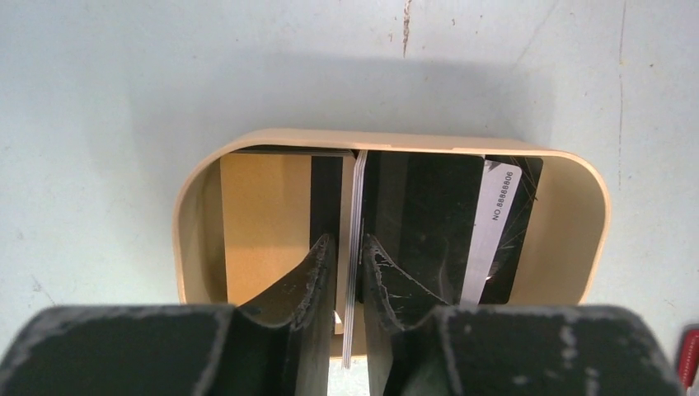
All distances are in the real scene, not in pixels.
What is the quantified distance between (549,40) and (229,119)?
16.2cm

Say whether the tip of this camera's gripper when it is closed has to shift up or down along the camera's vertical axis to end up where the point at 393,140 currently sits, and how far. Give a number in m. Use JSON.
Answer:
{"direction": "up", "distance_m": 0.043}

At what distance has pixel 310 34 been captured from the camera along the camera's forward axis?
0.160 m

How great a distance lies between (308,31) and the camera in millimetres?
159

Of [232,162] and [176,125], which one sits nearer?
[232,162]

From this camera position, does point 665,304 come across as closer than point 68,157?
No

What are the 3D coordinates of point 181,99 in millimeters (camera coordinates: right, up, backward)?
(-77, 46, -161)

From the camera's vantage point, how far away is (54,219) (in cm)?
16.9

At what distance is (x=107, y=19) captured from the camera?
0.147 meters

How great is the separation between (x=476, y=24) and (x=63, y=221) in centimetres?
22.0

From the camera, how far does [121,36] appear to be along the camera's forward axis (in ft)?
0.491

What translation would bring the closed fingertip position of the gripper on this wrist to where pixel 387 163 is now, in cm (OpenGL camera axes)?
(1.8, 3.3, -0.6)

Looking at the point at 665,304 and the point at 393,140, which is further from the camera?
the point at 665,304

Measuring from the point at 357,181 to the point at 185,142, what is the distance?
0.086 meters

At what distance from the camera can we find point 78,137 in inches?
6.28

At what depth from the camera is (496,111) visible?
183mm

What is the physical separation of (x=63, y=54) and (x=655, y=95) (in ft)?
0.957

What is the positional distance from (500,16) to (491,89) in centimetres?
3.3

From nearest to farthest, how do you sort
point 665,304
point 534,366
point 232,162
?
point 534,366 < point 232,162 < point 665,304

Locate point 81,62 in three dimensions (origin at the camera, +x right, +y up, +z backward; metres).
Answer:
(-0.116, 0.059, -0.151)

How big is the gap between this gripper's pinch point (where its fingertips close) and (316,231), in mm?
14

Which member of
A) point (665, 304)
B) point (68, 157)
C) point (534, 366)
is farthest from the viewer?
point (665, 304)

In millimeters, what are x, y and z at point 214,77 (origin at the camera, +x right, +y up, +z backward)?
(-62, 55, -160)

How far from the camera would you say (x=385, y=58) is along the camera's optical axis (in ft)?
0.549

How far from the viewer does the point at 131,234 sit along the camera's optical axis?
177mm

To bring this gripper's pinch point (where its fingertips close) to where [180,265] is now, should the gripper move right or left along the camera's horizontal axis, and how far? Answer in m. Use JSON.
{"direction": "left", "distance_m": 0.067}
